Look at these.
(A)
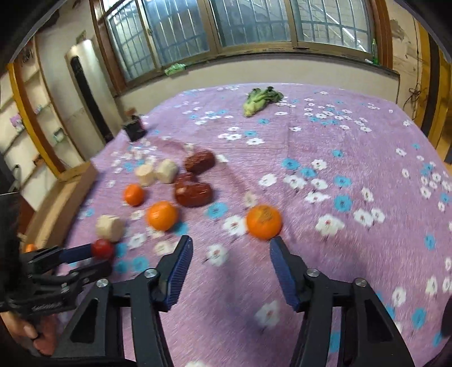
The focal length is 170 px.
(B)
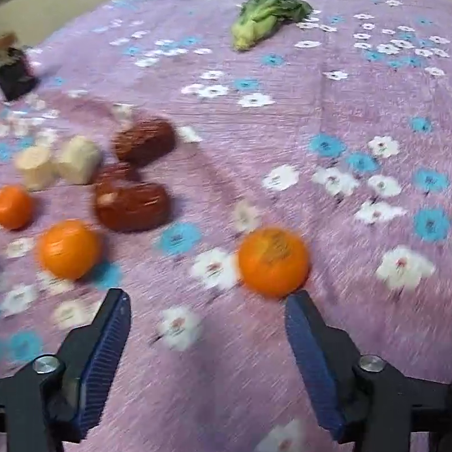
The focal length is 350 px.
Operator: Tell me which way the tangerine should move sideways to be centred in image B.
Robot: right
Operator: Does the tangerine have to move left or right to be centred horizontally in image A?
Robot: right
